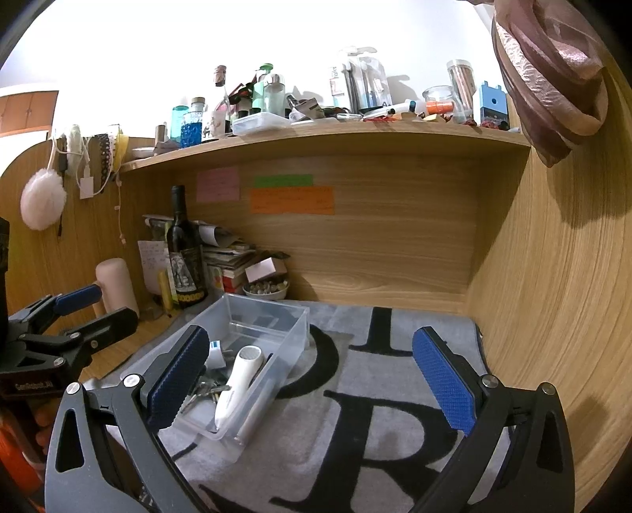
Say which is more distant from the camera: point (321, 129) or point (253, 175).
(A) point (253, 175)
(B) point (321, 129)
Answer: A
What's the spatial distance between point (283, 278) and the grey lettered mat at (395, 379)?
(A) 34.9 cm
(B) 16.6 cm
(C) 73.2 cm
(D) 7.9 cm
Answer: A
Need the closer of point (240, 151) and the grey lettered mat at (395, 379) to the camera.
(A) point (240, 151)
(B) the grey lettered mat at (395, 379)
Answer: B
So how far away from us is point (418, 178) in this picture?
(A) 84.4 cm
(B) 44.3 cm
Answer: B
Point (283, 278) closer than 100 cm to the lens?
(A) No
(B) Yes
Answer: B
